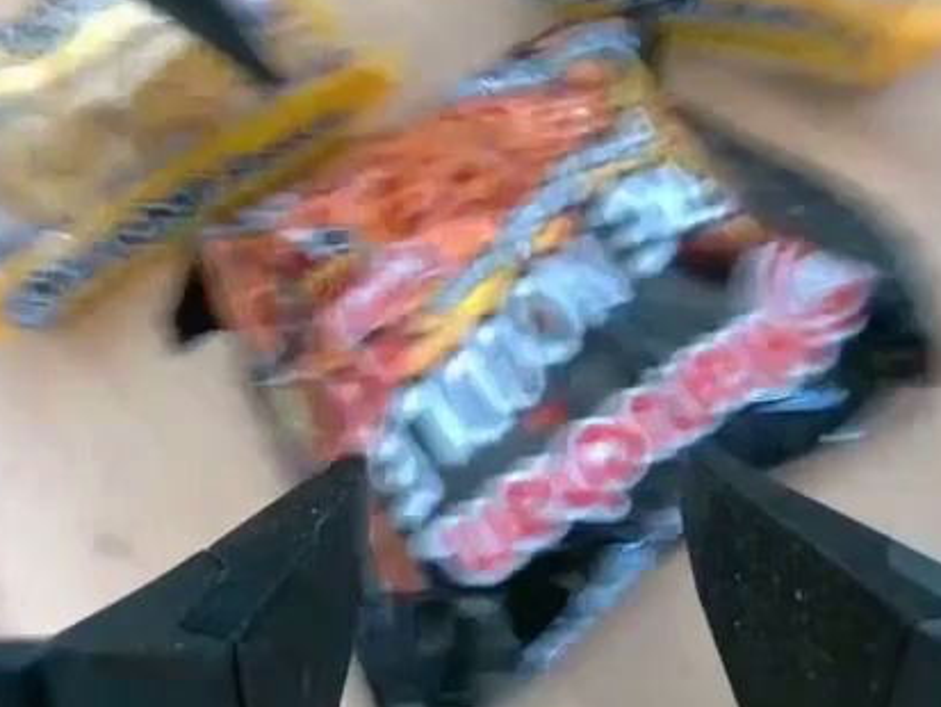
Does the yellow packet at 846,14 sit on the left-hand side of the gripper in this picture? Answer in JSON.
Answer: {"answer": false}
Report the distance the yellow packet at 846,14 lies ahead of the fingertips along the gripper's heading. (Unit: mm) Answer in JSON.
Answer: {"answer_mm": 96}
